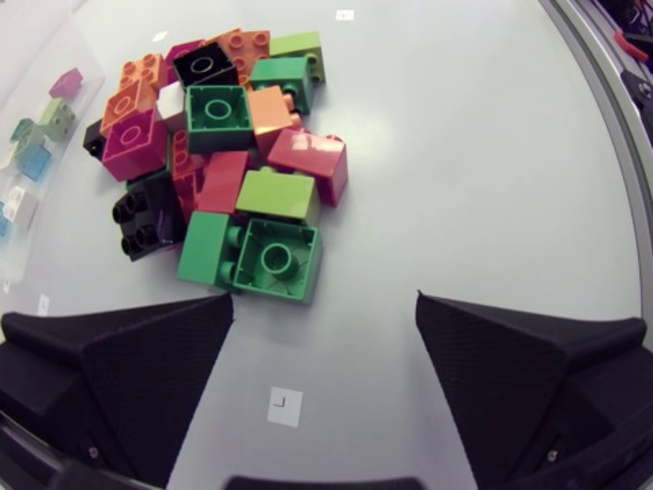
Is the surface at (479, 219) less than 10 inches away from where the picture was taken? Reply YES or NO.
YES.
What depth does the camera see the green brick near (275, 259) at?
Close to 5.3 inches.
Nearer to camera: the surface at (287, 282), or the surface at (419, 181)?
the surface at (287, 282)
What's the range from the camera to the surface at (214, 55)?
About 5.9 inches.
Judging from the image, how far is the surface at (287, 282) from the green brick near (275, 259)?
About 0.5 inches, straight-line.
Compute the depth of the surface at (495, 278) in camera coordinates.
It's 5.4 inches away.
